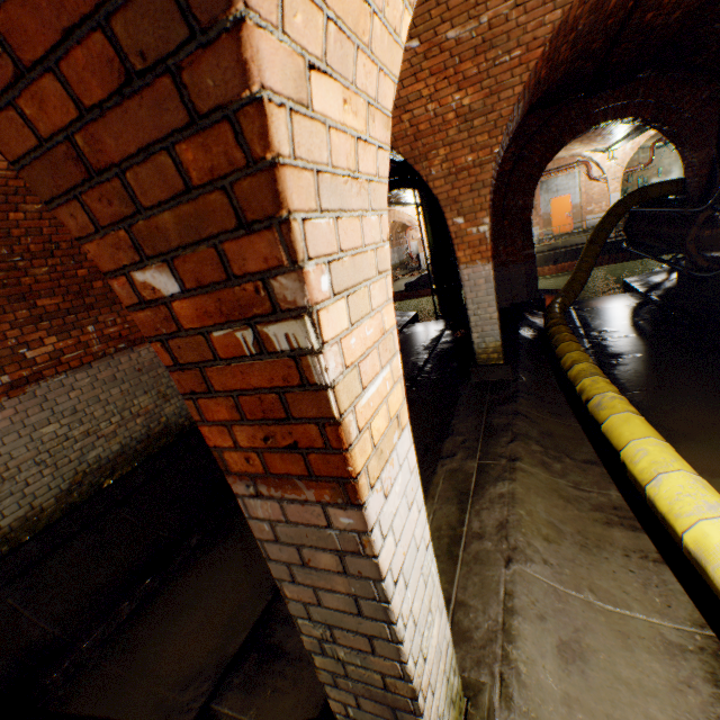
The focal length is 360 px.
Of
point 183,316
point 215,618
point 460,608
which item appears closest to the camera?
point 183,316

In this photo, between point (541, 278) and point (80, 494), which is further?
point (541, 278)

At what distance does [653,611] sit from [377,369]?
9.56 feet

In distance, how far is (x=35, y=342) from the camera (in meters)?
4.37

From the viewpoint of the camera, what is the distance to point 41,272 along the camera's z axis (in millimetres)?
4332

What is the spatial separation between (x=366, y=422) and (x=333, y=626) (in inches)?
31.6

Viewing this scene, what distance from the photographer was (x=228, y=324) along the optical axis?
0.86 meters

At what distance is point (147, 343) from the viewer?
5.68 m

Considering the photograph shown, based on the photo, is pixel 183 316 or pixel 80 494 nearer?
pixel 183 316

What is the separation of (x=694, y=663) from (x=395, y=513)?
2.51 m

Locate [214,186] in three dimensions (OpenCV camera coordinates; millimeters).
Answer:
(-282, -337, 698)

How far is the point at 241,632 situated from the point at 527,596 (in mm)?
2466

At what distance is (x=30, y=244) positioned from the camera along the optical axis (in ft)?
13.6

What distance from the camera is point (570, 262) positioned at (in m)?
19.9

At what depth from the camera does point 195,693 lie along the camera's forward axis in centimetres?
282

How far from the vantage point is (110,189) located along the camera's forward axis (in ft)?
2.56

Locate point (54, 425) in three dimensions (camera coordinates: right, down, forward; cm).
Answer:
(-382, 82, 451)

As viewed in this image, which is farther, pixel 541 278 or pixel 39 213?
pixel 541 278

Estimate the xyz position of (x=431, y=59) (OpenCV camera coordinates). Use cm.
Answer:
(74, -311, 372)

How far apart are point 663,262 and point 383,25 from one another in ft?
30.7

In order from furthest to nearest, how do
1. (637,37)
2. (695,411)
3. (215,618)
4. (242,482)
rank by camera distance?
(637,37) > (695,411) > (215,618) > (242,482)

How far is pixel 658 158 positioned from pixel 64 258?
35699 millimetres

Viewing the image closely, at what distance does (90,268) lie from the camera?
4.84m
